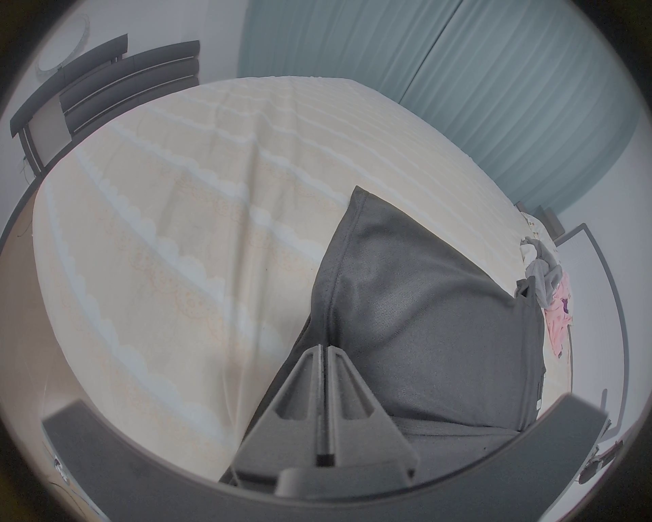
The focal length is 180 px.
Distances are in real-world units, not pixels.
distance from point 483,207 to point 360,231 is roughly 0.51 m
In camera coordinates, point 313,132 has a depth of 0.25 m.
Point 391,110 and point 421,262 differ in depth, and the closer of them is point 421,262.
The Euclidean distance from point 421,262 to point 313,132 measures 0.26 m.
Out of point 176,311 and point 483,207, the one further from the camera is point 483,207.
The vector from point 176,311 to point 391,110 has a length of 0.90 m.
